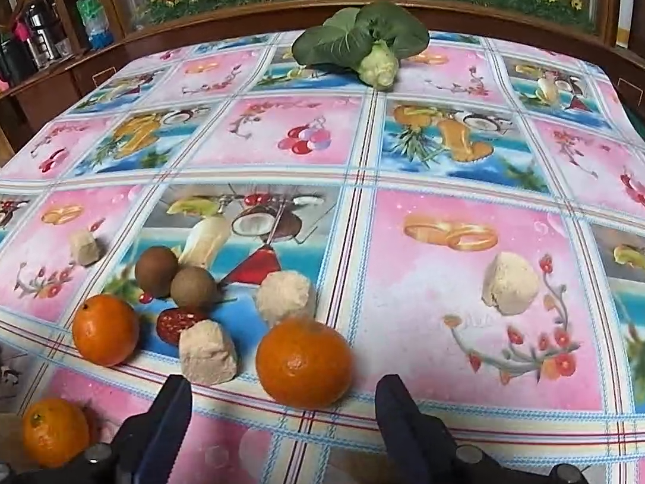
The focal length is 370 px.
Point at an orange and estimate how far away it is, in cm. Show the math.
Pixel: (303, 361)
Endpoints: (258, 346), (350, 382)
Span in the image = sqrt((350 - 258)^2 + (382 - 346)^2) = 99 px
Physical span: about 3.5 cm
Distance from the camera = focal length * physical span / span in the image = 370 * 3.5 / 99 = 13.1 cm
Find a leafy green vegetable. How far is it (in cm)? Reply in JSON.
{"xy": [369, 38], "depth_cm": 28.4}
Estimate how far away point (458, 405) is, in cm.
12.8
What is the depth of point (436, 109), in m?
0.275
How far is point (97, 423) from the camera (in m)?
0.145
